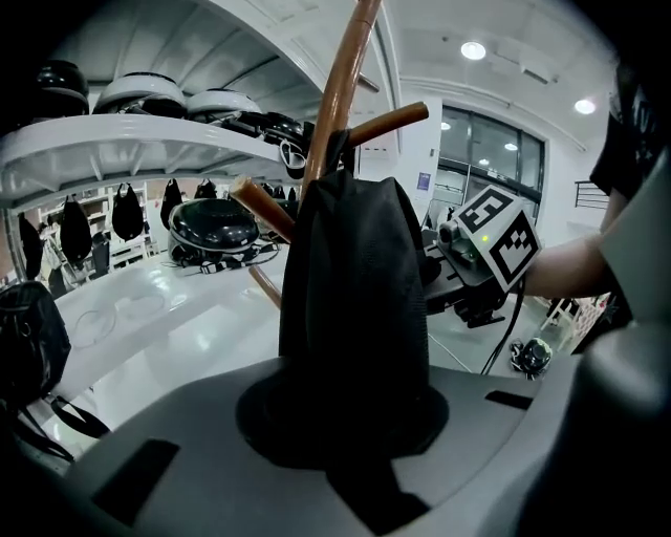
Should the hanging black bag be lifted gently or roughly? Gently
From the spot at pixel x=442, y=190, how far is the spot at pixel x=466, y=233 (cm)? About 499.0 centimetres
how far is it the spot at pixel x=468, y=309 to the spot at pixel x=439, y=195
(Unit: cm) About 494.9 centimetres
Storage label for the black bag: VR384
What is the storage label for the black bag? The storage label for the black bag is VR384.
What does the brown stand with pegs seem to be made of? Wood
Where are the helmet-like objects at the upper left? They are on a white shelf.
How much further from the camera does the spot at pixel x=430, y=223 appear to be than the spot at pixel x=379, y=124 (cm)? About 382.2 centimetres
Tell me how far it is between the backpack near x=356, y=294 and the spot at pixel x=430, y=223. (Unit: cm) About 480.8 centimetres
